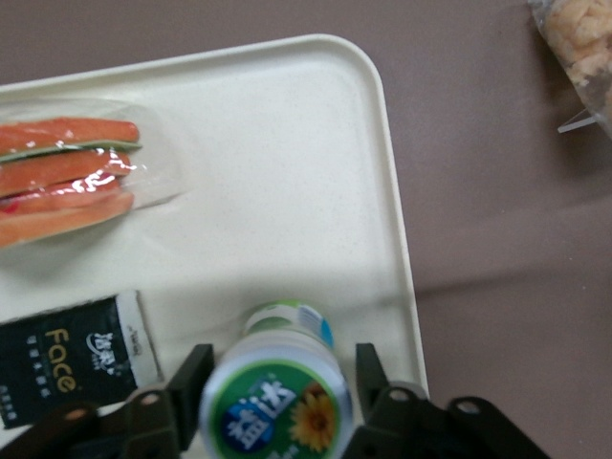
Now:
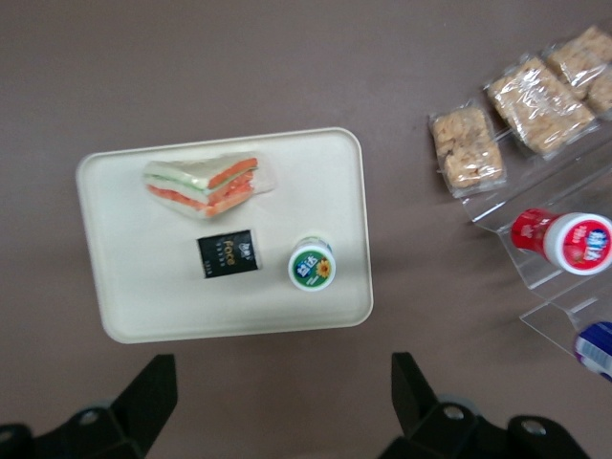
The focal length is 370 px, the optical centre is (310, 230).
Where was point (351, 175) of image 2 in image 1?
[361, 150]
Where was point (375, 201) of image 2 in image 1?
[421, 208]
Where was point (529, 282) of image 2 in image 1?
out of view
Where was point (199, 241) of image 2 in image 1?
out of view
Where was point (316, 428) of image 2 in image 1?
out of view
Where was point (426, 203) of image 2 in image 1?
[541, 205]
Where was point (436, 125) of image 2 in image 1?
[563, 10]
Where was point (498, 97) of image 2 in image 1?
out of view
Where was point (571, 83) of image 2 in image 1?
out of view
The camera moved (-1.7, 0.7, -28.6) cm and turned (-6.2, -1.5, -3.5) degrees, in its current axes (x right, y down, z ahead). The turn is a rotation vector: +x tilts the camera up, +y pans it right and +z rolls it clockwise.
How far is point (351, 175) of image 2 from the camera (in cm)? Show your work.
Match in image 1: (361, 150)
Lens distortion: small
Corrected for the turn = (361, 150) rotated by (6.2, 1.5, 3.5) degrees = (379, 110)
Disparity in y = 110 - 175 = -65 px
Pixels from centre = 110 - 230 = -120 px
Depth = (focal length * move down - pixels from centre * move ahead) / disparity = (370 * 0.7 - (-120) * (-28.6)) / (-65) = (259 - 3432) / (-65) = -3173 / (-65) = 48.8 cm
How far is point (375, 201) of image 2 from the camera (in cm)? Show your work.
Match in image 1: (421, 208)
Lens distortion: small
Corrected for the turn = (421, 208) rotated by (6.2, 1.5, 3.5) degrees = (435, 174)
Disparity in x = 435 - 375 = 60 px
Pixels from centre = 435 - 310 = 125 px
Depth = (focal length * move right - pixels from centre * move ahead) / disparity = (370 * (-1.7) - 125 * (-28.6)) / 60 = (-629 - (-3575)) / 60 = 2946 / 60 = 49.1 cm
